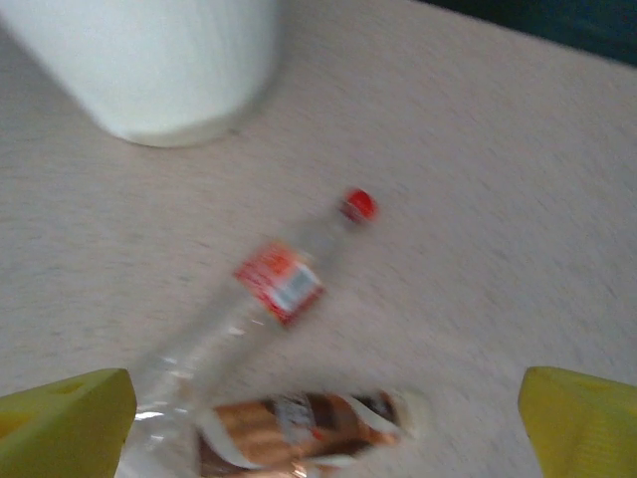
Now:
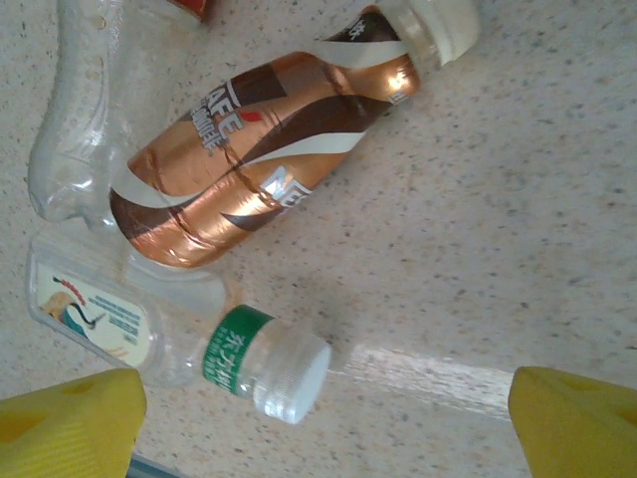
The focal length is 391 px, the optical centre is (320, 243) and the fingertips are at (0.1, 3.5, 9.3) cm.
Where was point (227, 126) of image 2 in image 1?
[303, 435]
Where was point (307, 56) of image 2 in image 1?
[349, 407]
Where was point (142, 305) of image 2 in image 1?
out of view
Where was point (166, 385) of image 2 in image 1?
out of view
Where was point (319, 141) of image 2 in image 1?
[340, 459]
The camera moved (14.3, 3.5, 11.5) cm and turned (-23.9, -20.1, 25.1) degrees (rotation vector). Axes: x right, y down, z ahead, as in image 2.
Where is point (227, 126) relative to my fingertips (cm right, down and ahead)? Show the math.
Match in image 1: (303, 435)
Lens distortion: small
Corrected for the turn = (303, 435) rotated by (23.9, 20.1, -25.1) degrees = (484, 228)
Shift in x = 484 - 227 = 257 px
Pixels from centre = 484 - 320 = 164 px
Depth = (focal length * move right - pixels from centre * move ahead) / shift = (391 * 14.3 - 164 * 11.5) / 257 = (5591.3 - 1886) / 257 = 3705.3 / 257 = 14.4 cm
Right of the camera = (x - centre x) * depth / focal length = (227 - 320) * 14.4 / 391 = -3.4 cm
Down from the camera = (y - centre y) * depth / focal length = (126 - 243) * 14.4 / 391 = -4.3 cm
Offset = (right, down, depth) - fingertips = (-3.4, -4.3, 14.4) - (0.1, 3.5, 9.3) = (-3.5, -7.8, 5.1) cm
Between the fingers? no
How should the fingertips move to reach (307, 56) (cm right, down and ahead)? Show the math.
Match in image 1: (349, 407)
Lens distortion: small
Corrected for the turn = (349, 407) rotated by (23.9, 20.1, -25.1) degrees = (523, 187)
Shift in x = 523 - 307 = 216 px
Pixels from centre = 523 - 320 = 203 px
Depth = (focal length * move right - pixels from centre * move ahead) / shift = (391 * 14.3 - 203 * 11.5) / 216 = (5591.3 - 2334.5) / 216 = 3256.8 / 216 = 15.1 cm
Right of the camera = (x - centre x) * depth / focal length = (307 - 320) * 15.1 / 391 = -0.5 cm
Down from the camera = (y - centre y) * depth / focal length = (56 - 243) * 15.1 / 391 = -7.2 cm
Offset = (right, down, depth) - fingertips = (-0.5, -7.2, 15.1) - (0.1, 3.5, 9.3) = (-0.6, -10.7, 5.8) cm
Between the fingers? no
